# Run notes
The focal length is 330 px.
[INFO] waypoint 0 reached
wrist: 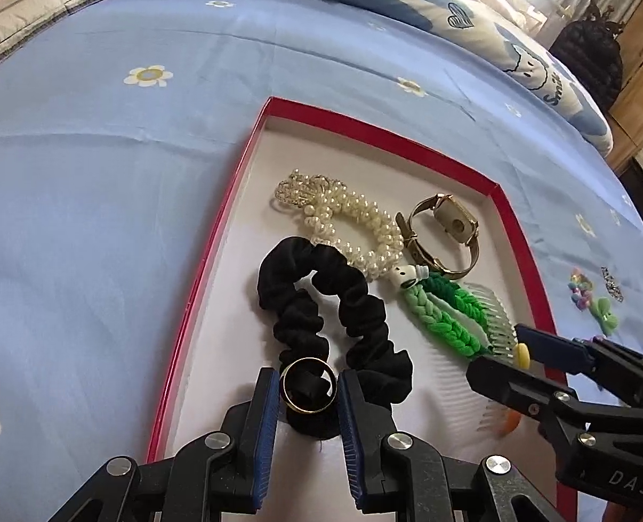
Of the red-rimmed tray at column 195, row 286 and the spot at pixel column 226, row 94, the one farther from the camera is the spot at pixel column 226, row 94.
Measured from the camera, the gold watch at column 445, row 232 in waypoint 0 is 23.1 cm away.
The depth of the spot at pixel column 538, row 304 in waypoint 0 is 19.3 cm.
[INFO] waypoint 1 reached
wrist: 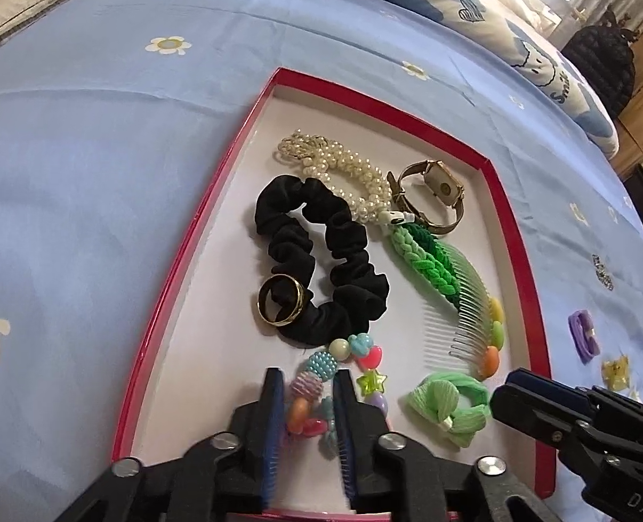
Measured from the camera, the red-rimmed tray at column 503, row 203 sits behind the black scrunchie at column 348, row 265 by 9.1 cm.
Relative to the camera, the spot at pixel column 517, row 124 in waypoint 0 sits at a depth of 49.3 cm.
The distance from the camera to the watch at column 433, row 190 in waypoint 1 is 24.8 cm.
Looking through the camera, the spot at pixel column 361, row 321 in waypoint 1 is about 14.7 cm away.
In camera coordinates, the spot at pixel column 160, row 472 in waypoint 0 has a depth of 6.3 cm.
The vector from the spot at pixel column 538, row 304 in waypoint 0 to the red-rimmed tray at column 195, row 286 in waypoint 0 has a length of 21.5 cm.
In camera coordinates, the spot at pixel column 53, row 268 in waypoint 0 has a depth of 12.2 cm.
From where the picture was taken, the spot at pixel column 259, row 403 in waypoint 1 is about 9.2 cm away.
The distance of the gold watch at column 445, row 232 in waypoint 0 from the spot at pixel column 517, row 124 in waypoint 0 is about 44.5 cm.
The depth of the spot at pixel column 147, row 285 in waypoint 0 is 13.6 cm.
